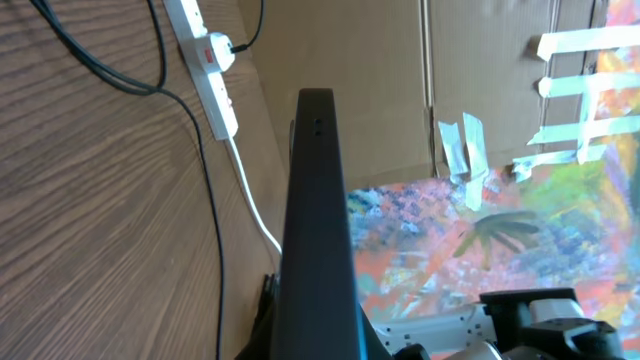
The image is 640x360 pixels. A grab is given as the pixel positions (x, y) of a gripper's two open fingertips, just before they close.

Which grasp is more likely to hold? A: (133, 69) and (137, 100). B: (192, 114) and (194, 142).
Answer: A

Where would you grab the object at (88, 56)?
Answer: [[147, 77], [150, 100]]

